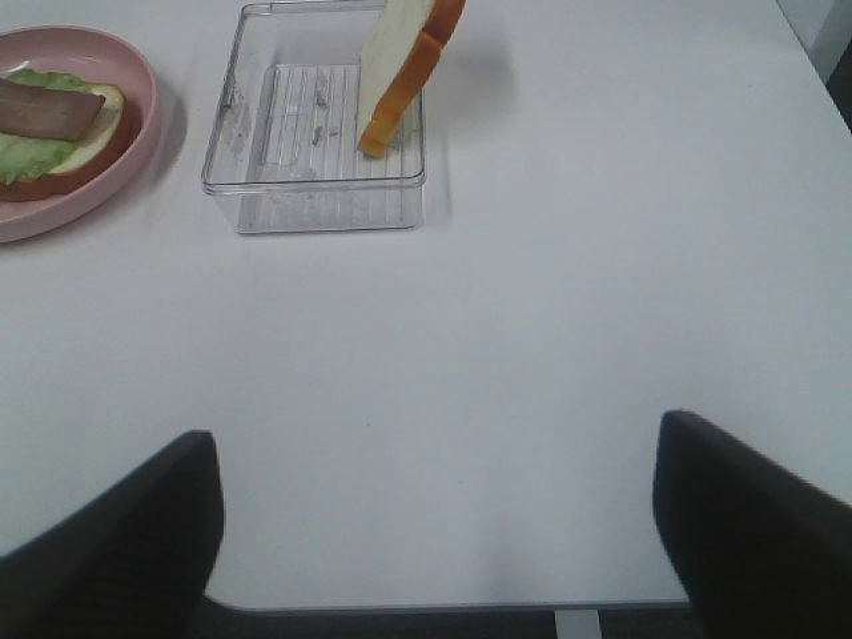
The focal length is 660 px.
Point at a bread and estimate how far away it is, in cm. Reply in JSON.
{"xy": [104, 140], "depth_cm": 45.0}
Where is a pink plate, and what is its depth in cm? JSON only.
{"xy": [101, 59], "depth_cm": 51.3}
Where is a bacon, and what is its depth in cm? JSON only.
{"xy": [33, 112], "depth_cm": 45.1}
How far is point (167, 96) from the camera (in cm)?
51.3
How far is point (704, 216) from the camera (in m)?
0.43
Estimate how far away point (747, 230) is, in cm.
42.3
